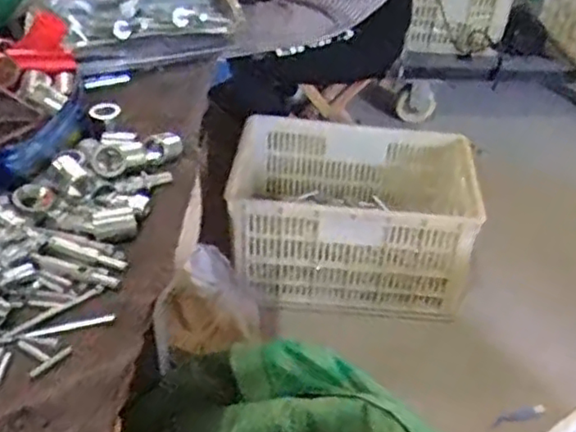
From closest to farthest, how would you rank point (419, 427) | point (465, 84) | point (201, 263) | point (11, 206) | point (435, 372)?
point (11, 206), point (419, 427), point (201, 263), point (435, 372), point (465, 84)

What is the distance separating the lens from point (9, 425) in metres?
0.427

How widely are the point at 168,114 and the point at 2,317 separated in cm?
40.6

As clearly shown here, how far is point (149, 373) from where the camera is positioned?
2.545 ft

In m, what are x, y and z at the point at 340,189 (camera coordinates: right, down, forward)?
(0.125, -0.062, 1.530)

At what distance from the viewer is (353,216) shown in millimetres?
1190

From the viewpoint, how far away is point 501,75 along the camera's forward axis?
6.381ft

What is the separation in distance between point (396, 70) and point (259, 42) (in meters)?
0.525

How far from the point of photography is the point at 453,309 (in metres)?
1.325

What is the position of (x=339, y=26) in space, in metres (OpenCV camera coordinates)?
(0.116, -0.423, 1.448)

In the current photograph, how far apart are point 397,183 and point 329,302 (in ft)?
1.246

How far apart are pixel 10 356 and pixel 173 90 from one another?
0.473 metres

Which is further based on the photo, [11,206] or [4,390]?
[11,206]

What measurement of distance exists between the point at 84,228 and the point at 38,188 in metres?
0.054

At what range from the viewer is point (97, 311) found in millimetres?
508

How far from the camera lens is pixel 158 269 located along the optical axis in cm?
55.3

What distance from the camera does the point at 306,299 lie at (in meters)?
1.340

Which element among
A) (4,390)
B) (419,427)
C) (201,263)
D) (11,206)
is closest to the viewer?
(4,390)

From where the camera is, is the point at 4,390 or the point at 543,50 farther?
the point at 543,50

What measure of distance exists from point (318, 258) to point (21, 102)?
751mm

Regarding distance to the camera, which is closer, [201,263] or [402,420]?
[402,420]

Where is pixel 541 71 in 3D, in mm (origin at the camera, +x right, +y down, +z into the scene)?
(783, -447, 1946)

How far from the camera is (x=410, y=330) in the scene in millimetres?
1359
